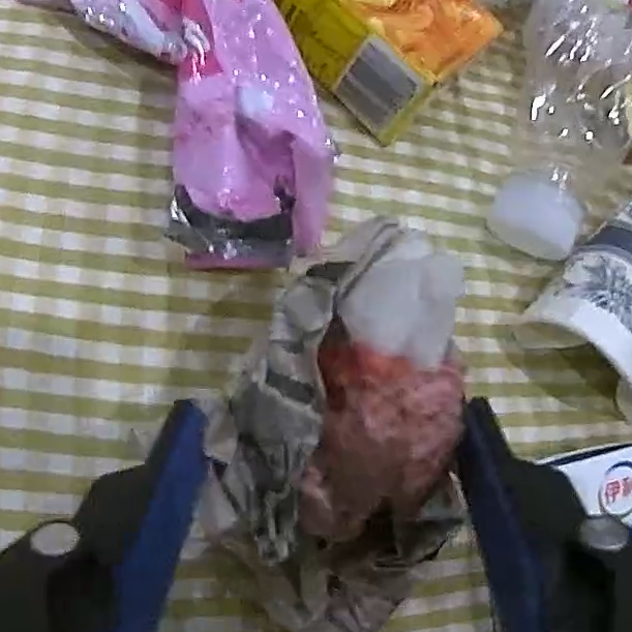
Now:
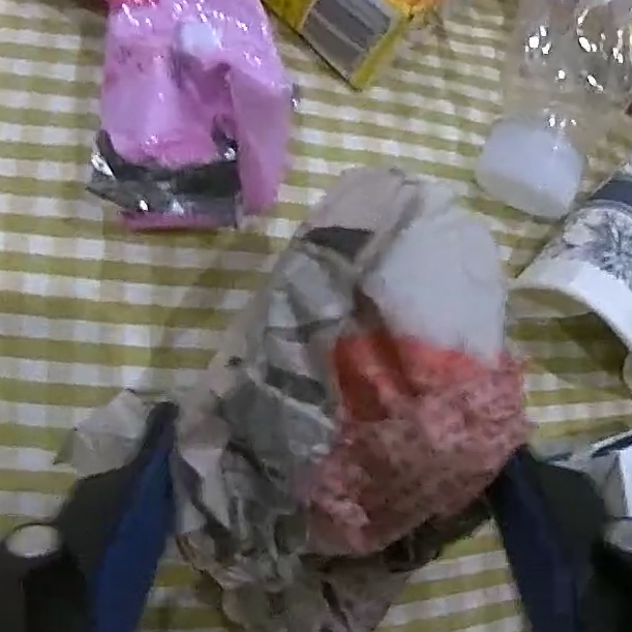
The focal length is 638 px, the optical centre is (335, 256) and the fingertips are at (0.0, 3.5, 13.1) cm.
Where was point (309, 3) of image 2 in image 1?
[344, 67]
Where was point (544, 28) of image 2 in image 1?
[550, 89]
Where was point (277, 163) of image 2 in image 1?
[321, 213]
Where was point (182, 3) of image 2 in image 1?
[239, 69]
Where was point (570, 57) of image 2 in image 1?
[572, 116]
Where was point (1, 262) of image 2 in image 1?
[77, 294]
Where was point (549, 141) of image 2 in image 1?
[552, 193]
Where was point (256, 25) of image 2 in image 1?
[304, 91]
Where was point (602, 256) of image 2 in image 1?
[598, 293]
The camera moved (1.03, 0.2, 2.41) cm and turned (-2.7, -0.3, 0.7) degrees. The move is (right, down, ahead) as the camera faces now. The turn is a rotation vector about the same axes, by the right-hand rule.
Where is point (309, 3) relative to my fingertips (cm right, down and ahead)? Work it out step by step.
Match in image 1: (344, 67)
Lens distortion: noticeable, but triangulation still works here
With the camera's turn undone = (344, 67) rotated by (2.7, 0.3, -0.7) degrees = (345, 34)
Disparity in x = 345 - 309 = 36 px
Pixels from centre = 345 - 335 = 10 px
Depth = (focal length * move right - pixels from centre * move ahead) / disparity = (638 * 1.03 - 10 * 2.41) / 36 = (657.14 - 24.1) / 36 = 633.04 / 36 = 17.6 cm
Right of the camera: about -0.8 cm
Down from the camera: about -7.4 cm
From the fingertips = (right, down, depth) - fingertips = (-0.8, -7.4, 17.6) - (0.0, 3.5, 13.1) = (-0.8, -10.9, 4.5) cm
Would closing now pinch that exact spot? no
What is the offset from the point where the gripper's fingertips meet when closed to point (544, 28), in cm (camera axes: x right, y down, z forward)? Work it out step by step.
Match in image 1: (550, 89)
Lens distortion: too large to triangulate
Depth by eye: about 17.8 cm
Right of the camera: about 6.4 cm
Down from the camera: about -6.9 cm
From the fingertips = (right, down, depth) - fingertips = (6.4, -6.9, 17.8) - (0.0, 3.5, 13.1) = (6.4, -10.4, 4.7) cm
Would closing now pinch that exact spot? no
